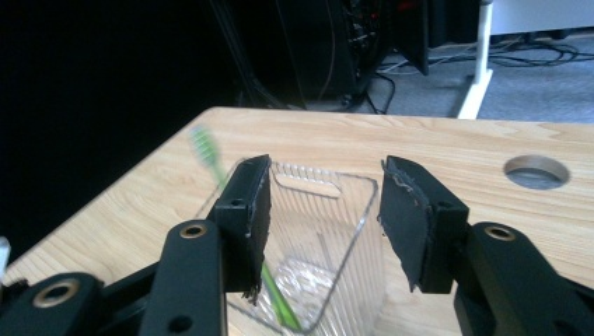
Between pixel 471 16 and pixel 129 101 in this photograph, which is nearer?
pixel 129 101

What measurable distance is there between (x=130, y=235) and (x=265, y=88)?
1.35m

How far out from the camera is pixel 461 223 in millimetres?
71

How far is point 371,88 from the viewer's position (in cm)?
180.8

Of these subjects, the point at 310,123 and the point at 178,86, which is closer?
the point at 310,123

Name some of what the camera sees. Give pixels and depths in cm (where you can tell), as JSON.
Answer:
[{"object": "container", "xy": [308, 279], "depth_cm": 26.4}, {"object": "toothbrush", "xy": [206, 150]}]

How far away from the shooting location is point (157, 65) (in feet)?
3.80

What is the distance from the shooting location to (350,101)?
1758 mm

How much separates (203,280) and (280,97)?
1.74 metres

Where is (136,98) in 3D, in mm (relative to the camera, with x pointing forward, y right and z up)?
(1098, -579, 250)

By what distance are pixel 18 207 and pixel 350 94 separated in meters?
1.49

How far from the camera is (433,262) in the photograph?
7.5 cm

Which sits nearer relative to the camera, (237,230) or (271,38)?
(237,230)

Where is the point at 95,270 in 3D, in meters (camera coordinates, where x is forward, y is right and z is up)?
(0.354, -0.235, -0.121)

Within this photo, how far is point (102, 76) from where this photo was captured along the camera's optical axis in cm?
99.2

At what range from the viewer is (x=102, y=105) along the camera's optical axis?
3.284 feet

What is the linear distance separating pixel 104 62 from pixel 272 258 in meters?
1.02

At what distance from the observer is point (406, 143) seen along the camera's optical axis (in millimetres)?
371
